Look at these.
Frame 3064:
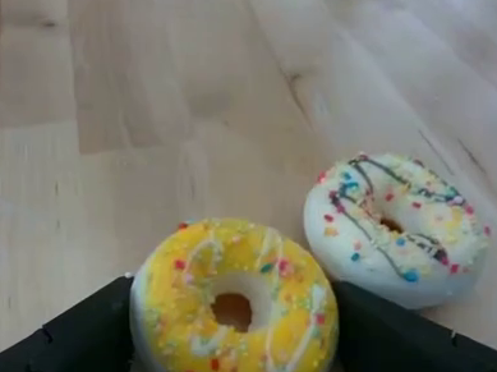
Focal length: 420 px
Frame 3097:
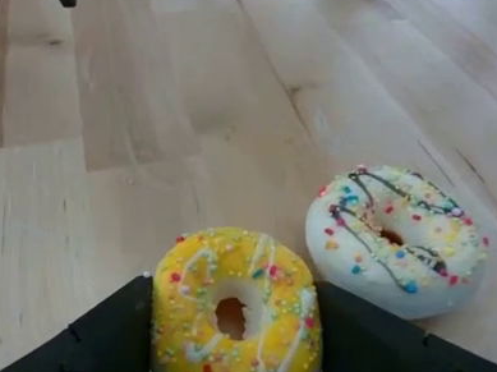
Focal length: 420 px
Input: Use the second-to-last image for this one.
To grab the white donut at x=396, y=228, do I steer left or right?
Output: Right.
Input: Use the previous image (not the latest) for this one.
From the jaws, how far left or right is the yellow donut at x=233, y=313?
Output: 0.2 centimetres left.
